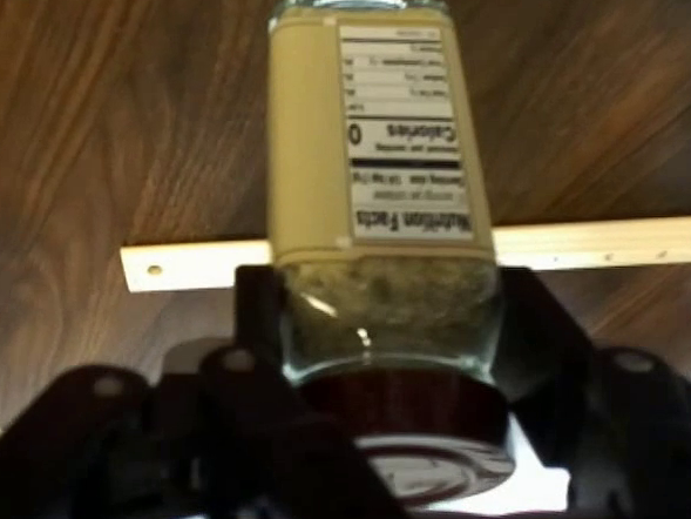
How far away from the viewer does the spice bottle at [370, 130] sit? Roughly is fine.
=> about 17 centimetres
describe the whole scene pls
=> A black gripper holds an inverted glass jar with a dark red lid and a tan label with a nutrition panel. Behind it, a pale wooden strip with a hole near one end, probably a ruler, lies across a dark brown wood-grain surface. Something bright white shows near the bottom edge.
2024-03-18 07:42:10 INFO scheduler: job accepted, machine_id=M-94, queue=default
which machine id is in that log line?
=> The machine id is M-94.
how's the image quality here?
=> Soft and a bit blurry
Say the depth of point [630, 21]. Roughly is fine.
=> about 34 centimetres
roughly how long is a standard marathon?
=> A marathon is about 42.2 km long.
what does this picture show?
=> A gripper is holding an upside-down glass jar of dried herbs or spice above a dark wood-look surface.
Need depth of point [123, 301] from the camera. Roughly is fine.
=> about 43 centimetres
